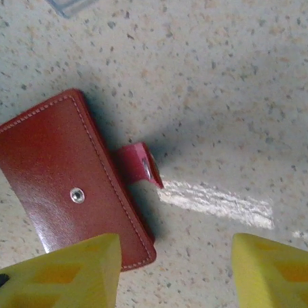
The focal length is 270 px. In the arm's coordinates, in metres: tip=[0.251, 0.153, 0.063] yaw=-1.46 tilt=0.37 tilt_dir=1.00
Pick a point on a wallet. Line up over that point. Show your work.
Wallet: pixel (69, 186)
Where the gripper would land: (204, 189)
Offset right in the picture ≈ -0.073 m
Offset up in the picture ≈ 0.001 m
Picture right, in the arm's axes = (cos(yaw), sin(yaw)) = (cos(-1.46), sin(-1.46)) = (0.111, -0.994)
Picture up, in the arm's axes = (-sin(yaw), cos(yaw)) = (0.994, 0.111)
Move = offset right × picture right + offset up × picture up = -0.073 × (0.111, -0.994) + 0.001 × (0.994, 0.111) = (-0.007, 0.073) m
New position = tip + move = (0.251, 0.153) + (-0.007, 0.073) = (0.244, 0.226) m
Length of the move = √((-0.007)² + 0.073²) = 0.073 m
Lined up before moving (within 0.02 m)? 0.073 ≥ 0.02, so no
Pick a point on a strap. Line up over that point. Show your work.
Strap: pixel (137, 164)
Where the gripper would land: (204, 189)
Offset right in the picture ≈ -0.036 m
Offset up in the picture ≈ 0.013 m
Picture right, in the arm's axes = (cos(yaw), sin(yaw)) = (cos(-1.46), sin(-1.46)) = (0.111, -0.994)
Picture up, in the arm's axes = (-sin(yaw), cos(yaw)) = (0.994, 0.111)
Move = offset right × picture right + offset up × picture up = -0.036 × (0.111, -0.994) + 0.013 × (0.994, 0.111) = (0.009, 0.037) m
New position = tip + move = (0.251, 0.153) + (0.009, 0.037) = (0.260, 0.190) m
Length of the move = √(0.009² + 0.037²) = 0.038 m
Lined up before moving (within 0.02 m)? 0.038 ≥ 0.02, so no
